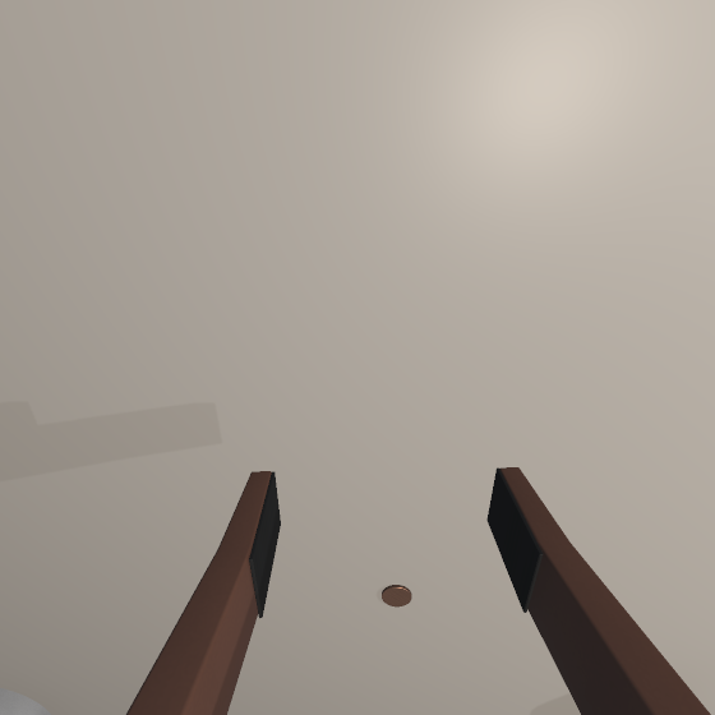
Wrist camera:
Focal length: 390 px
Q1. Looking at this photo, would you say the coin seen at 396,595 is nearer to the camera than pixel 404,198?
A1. No.

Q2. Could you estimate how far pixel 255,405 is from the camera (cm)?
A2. Around 19.6cm.

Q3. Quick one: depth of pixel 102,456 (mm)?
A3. 215mm.

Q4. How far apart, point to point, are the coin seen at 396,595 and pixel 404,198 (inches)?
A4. I get 9.1in.

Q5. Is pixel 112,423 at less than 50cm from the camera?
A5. Yes.

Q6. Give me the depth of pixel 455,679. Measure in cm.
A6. The depth is 28.7cm.

